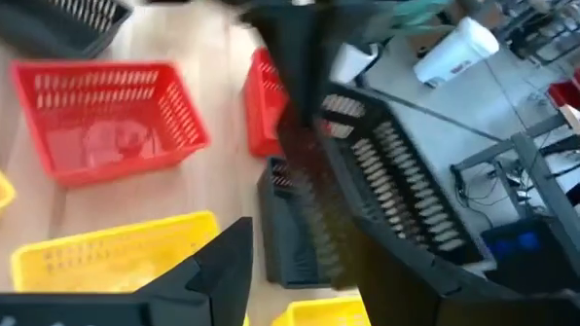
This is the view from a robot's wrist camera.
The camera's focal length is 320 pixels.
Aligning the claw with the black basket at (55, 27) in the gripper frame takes 25.7 centimeters left and 8.9 centimeters up.
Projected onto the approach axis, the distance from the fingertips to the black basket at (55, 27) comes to 30.2 centimeters.
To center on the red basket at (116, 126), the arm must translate left.
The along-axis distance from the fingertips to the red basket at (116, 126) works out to 24.6 centimeters.
